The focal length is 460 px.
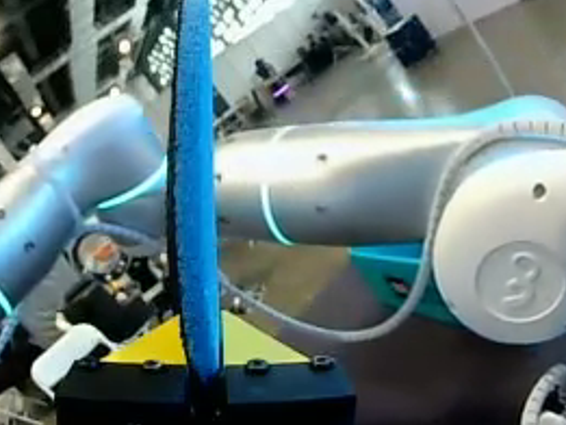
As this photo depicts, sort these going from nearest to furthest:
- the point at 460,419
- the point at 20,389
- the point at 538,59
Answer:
the point at 460,419 → the point at 538,59 → the point at 20,389

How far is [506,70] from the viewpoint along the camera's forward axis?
11.453 ft

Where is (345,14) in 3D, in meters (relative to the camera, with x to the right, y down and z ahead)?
(1.108, -3.175, 6.919)

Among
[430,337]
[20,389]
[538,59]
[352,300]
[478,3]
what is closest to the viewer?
[430,337]

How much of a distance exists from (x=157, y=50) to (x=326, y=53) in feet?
9.26

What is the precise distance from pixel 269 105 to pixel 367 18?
7.139 feet

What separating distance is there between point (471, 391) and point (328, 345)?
1.161 ft

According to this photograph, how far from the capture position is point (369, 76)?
6338 mm

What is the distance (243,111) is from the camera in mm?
7459

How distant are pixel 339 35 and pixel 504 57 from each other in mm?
3848

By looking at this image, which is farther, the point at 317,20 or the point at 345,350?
the point at 317,20

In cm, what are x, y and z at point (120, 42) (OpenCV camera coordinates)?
(-277.4, -292.2, 713.2)

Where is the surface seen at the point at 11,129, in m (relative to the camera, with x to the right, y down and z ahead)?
(-4.772, -1.386, 6.970)

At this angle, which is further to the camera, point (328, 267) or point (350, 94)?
point (350, 94)

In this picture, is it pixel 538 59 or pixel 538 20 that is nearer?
pixel 538 59

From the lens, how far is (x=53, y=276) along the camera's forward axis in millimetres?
2869

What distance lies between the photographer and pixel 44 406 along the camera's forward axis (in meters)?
3.59

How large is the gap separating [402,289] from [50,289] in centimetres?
278.0

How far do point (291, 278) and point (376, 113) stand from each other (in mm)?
2592

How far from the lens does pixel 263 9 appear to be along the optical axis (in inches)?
285.92

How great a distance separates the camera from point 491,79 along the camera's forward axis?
3.60 m

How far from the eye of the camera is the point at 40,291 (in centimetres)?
283.3

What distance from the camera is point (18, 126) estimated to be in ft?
23.05
